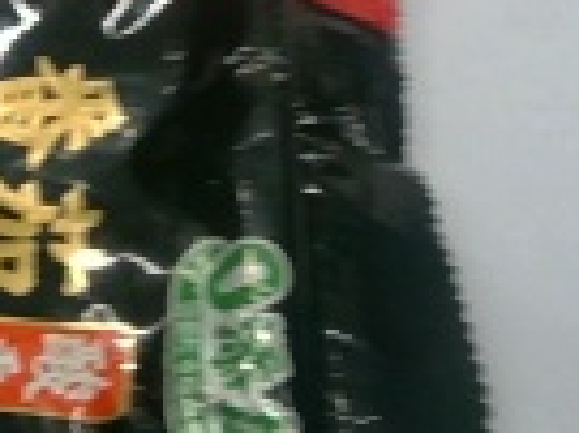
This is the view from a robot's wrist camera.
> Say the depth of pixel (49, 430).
roughly 0.132 m
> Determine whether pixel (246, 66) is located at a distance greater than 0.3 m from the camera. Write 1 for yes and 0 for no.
0
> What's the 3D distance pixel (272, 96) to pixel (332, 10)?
roughly 0.029 m
